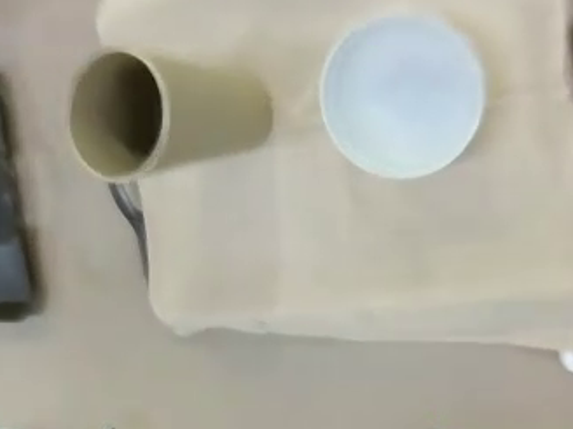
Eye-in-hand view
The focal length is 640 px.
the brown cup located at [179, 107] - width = 7cm
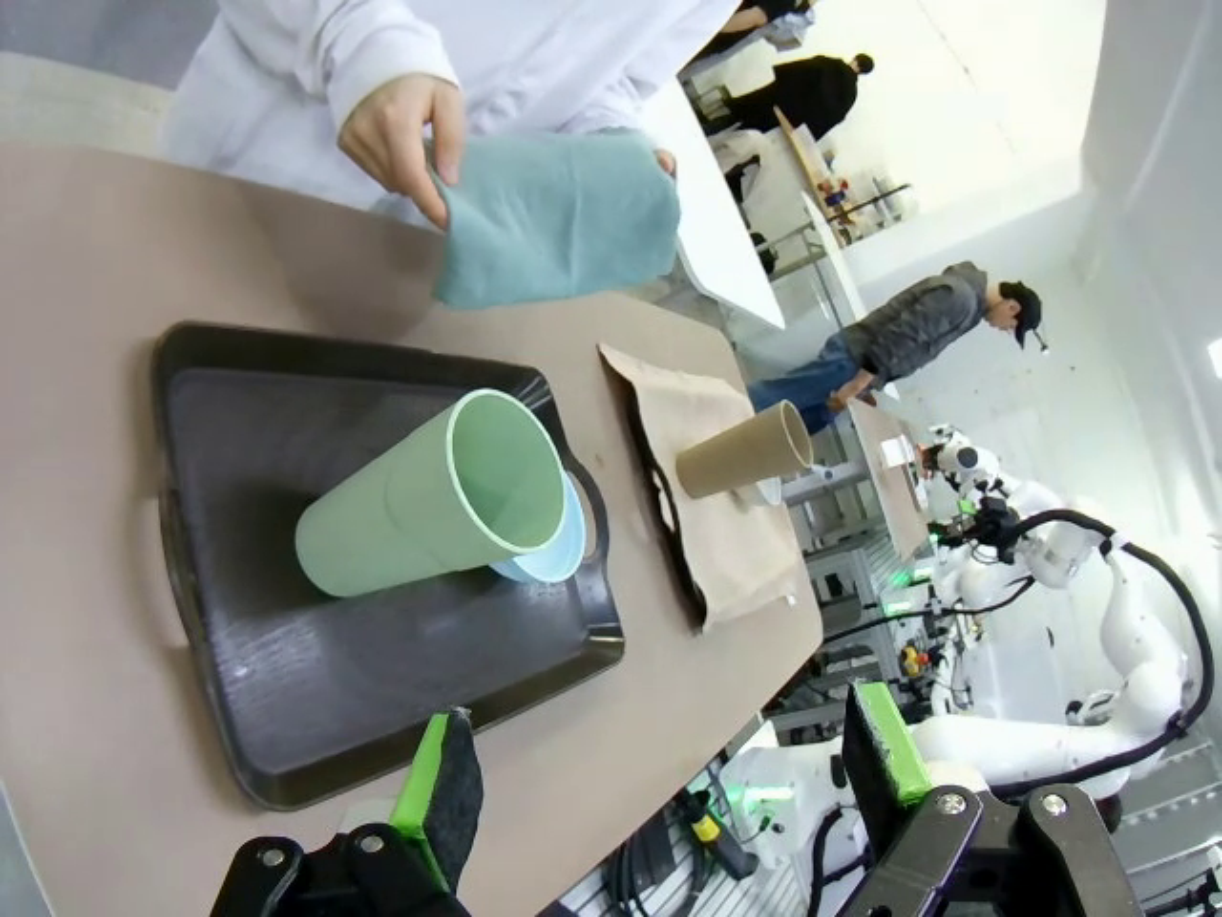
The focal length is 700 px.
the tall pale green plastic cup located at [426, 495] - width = 7cm
